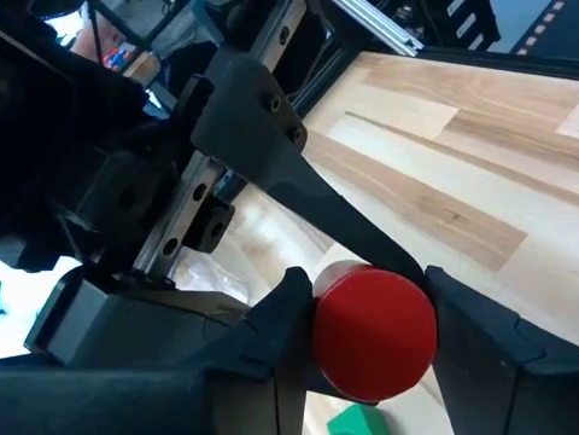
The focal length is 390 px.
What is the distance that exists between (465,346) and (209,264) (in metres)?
0.465

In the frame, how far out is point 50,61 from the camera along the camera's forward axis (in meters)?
0.097

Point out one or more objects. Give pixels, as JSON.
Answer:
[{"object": "green block", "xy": [356, 422]}]

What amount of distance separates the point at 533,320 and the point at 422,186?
15.5 cm

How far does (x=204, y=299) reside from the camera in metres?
0.129

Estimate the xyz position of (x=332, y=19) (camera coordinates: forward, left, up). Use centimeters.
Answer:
(55.5, -6.2, 28.2)

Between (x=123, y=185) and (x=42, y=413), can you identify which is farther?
(x=123, y=185)

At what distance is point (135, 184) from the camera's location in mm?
114

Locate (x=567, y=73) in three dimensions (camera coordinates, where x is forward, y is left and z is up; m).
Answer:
(0.314, -0.240, 0.125)

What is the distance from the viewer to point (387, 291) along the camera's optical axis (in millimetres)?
86

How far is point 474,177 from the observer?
0.322 m

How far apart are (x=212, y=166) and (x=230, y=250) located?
0.379 m

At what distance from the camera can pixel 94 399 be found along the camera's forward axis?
38mm

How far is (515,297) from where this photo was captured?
9.86 inches

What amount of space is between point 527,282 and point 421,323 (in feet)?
0.699

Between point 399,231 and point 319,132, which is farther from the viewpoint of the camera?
point 319,132

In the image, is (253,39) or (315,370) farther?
(253,39)

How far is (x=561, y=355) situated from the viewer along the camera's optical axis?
5.6 centimetres
